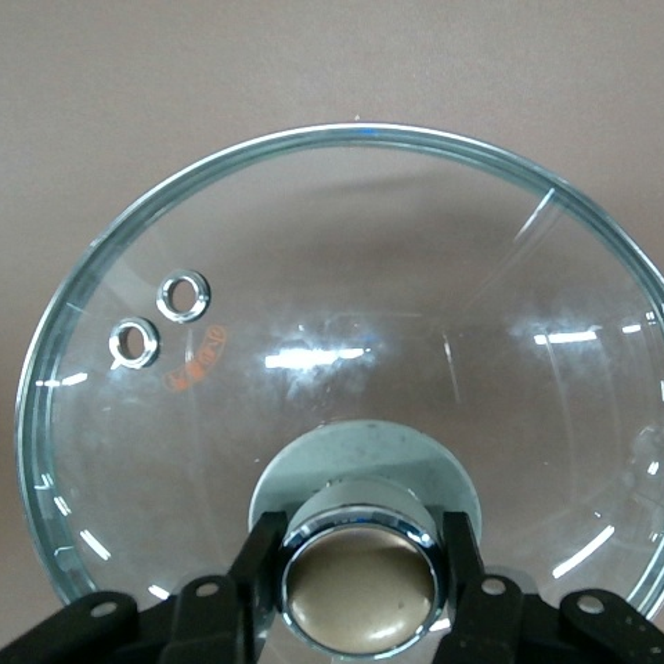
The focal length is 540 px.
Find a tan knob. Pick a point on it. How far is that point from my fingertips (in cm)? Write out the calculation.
Where the fingertips would meet: at (363, 540), depth ≈ 16.4 cm
Tan knob: at (360, 588), depth ≈ 13.7 cm
Forward = object depth - fingertip depth = 13.7 - 16.4 = -2.7 cm
Right of the fingertips ≈ 0.1 cm
Down from the fingertips ≈ 0.2 cm
Straight-line distance = √(forward² + right² + down²) = √((-2.7)² + 0.1² + 0.2²) = 2.7 cm
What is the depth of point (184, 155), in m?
0.314
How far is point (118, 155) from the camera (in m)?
0.315
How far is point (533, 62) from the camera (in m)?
0.292
